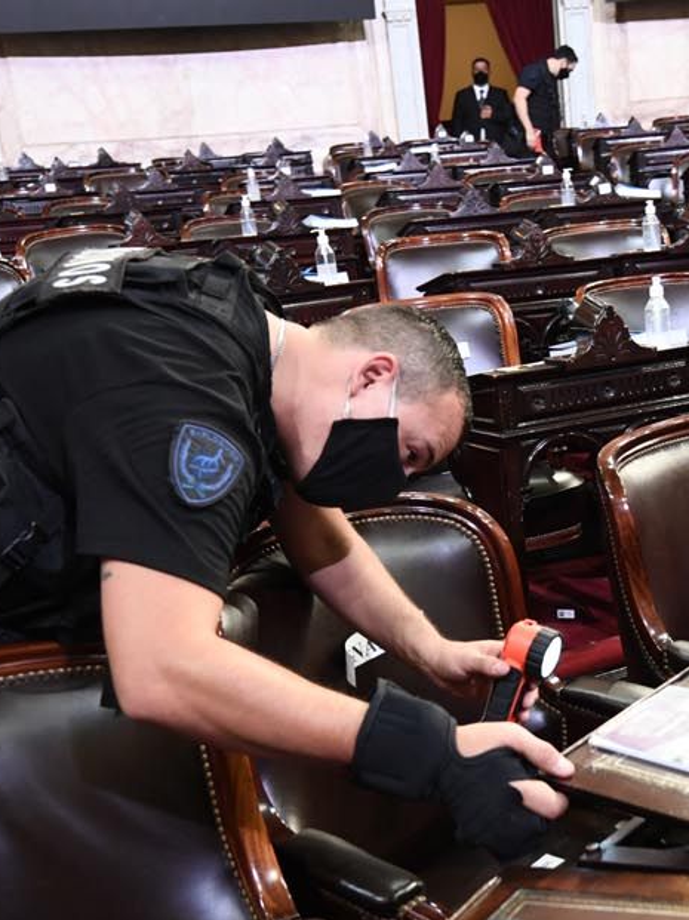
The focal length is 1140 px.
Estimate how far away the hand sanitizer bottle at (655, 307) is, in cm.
286.7
